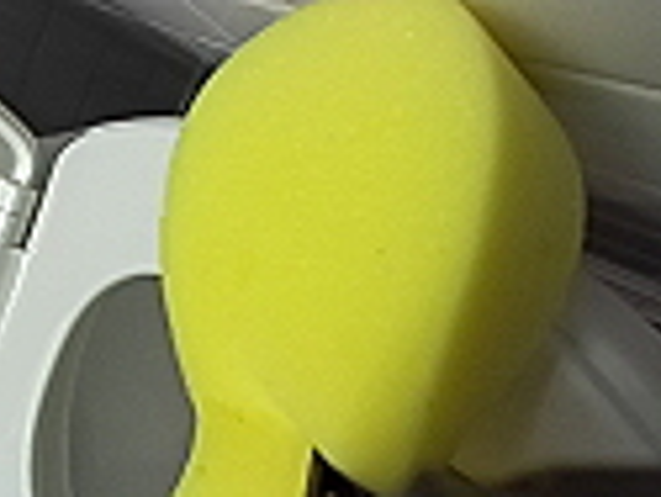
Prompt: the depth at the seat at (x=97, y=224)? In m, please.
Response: Approx. 0.284 m.

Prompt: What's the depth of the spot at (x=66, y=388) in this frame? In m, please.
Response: Approx. 0.323 m.

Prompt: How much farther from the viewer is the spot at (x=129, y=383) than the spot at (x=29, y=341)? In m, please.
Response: Approx. 0.076 m.

